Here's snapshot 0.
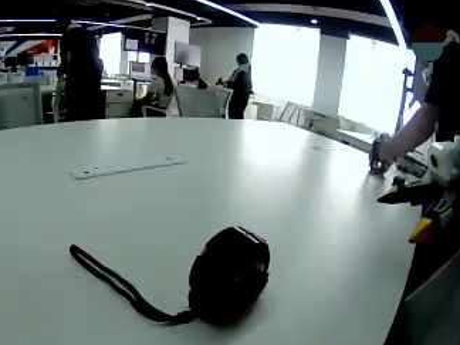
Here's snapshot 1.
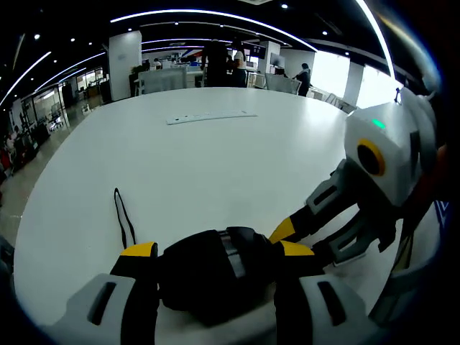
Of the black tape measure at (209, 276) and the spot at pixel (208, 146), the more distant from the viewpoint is the spot at pixel (208, 146).
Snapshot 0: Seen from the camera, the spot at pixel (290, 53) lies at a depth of 5.92 metres.
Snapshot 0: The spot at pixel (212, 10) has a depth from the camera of 6.53 metres.
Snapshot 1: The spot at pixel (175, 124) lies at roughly 0.39 metres from the camera.
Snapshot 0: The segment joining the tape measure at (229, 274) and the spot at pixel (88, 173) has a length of 0.44 metres.
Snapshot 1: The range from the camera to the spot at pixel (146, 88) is 1.21 metres.
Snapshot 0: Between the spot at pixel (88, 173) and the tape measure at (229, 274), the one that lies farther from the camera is the spot at pixel (88, 173).
